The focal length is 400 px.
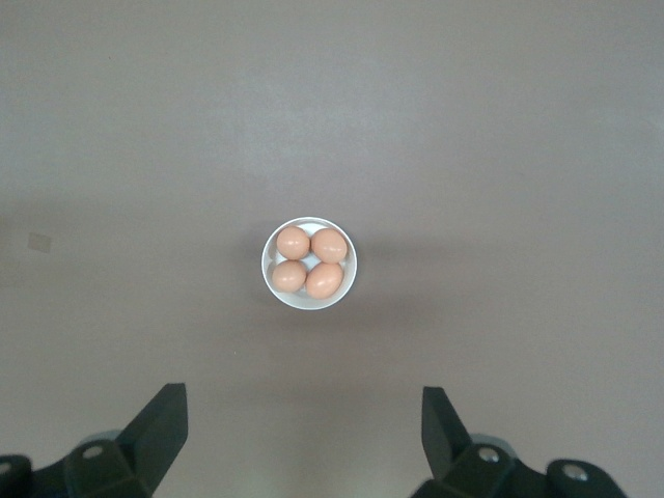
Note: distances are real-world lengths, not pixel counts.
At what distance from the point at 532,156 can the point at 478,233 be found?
12.3 centimetres

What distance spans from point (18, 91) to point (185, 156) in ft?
0.725

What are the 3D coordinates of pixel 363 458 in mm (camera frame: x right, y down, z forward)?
(44, 315, 605)

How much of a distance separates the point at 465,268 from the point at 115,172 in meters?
0.486

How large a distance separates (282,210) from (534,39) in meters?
0.388

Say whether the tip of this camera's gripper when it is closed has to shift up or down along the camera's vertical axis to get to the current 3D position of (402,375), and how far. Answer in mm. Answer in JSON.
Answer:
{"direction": "down", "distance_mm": 121}

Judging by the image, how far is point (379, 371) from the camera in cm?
58.0

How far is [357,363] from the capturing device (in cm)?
57.7

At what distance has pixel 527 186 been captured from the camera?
1.760 ft

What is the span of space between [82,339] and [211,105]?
374mm

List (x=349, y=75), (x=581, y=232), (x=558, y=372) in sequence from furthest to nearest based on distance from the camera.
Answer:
1. (x=558, y=372)
2. (x=581, y=232)
3. (x=349, y=75)

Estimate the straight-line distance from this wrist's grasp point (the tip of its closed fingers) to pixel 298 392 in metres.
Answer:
0.447

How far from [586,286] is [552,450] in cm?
26.0

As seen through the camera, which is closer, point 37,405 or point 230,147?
point 230,147

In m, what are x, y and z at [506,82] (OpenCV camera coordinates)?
(0.221, -0.216, 0.512)

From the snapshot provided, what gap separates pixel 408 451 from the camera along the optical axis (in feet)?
1.984

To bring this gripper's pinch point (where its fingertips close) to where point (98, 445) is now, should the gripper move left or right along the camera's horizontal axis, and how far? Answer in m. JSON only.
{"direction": "left", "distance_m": 0.054}

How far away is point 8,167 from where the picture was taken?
0.520 meters

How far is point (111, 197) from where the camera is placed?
53.0cm

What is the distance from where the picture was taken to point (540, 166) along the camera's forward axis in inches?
20.94

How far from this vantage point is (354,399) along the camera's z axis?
58.8 centimetres

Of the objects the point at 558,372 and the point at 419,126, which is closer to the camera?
the point at 419,126

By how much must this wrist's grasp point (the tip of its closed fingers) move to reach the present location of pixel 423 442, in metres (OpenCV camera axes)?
(0.043, 0.009, -0.021)

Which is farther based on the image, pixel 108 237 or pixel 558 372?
pixel 558 372

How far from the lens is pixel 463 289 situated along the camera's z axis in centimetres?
56.1

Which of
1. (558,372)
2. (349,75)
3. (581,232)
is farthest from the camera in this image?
(558,372)

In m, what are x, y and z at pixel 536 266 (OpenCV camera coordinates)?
(0.282, 0.022, 0.556)
